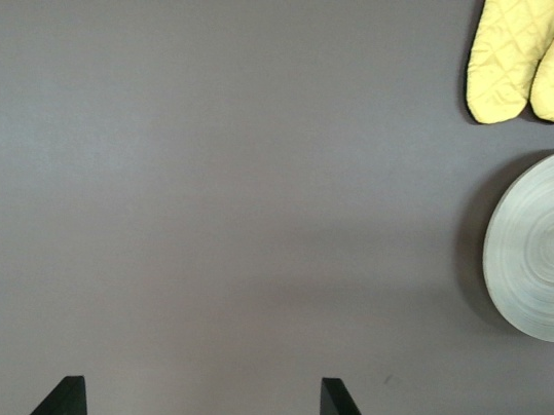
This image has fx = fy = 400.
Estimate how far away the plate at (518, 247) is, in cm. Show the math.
Physical span ≈ 22.9 cm
Edges: (518, 178), (518, 328)
Span in pixels = 328 - 178 = 150 px
Distance from the camera = focal length × physical span / span in pixels = 400 × 22.9 / 150 = 61.1 cm
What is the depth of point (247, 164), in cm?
57.9
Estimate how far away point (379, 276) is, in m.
0.623
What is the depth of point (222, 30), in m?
0.547
